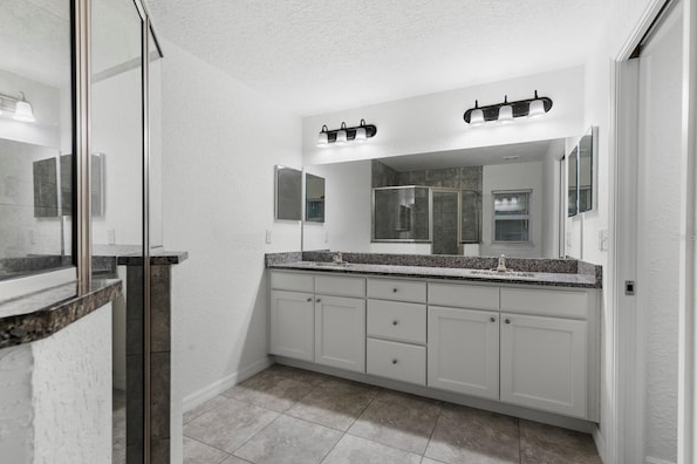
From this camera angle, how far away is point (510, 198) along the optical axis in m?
2.55

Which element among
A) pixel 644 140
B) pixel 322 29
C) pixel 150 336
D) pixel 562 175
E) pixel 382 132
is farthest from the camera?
pixel 382 132

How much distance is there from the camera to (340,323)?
8.16 feet

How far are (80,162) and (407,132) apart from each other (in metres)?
2.54

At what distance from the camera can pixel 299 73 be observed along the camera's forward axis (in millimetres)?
2403

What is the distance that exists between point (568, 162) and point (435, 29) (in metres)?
1.35

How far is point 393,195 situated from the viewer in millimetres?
2909

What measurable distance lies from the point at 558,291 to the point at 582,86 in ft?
4.92

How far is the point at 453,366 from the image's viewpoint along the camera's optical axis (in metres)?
2.12

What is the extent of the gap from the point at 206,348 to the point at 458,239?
6.93 ft

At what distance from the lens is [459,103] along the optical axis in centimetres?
266

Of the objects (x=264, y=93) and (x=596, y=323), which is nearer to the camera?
(x=596, y=323)

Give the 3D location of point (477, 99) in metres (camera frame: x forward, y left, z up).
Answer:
(2.59, -1.03, 1.06)

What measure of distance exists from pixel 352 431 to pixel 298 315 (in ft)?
3.40

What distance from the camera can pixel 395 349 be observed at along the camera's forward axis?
90.2 inches

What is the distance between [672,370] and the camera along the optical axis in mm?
1486

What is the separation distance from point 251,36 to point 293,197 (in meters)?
1.43

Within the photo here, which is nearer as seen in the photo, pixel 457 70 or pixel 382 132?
pixel 457 70

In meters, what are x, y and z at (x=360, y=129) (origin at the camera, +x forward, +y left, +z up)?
(2.97, -0.11, 0.95)

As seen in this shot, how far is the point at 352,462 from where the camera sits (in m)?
1.60

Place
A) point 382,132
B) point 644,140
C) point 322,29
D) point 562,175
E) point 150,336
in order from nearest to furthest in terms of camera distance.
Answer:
point 150,336, point 644,140, point 322,29, point 562,175, point 382,132

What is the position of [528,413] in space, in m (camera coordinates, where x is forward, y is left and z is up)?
(2.01, -1.14, -1.14)

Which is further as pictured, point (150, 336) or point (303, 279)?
point (303, 279)
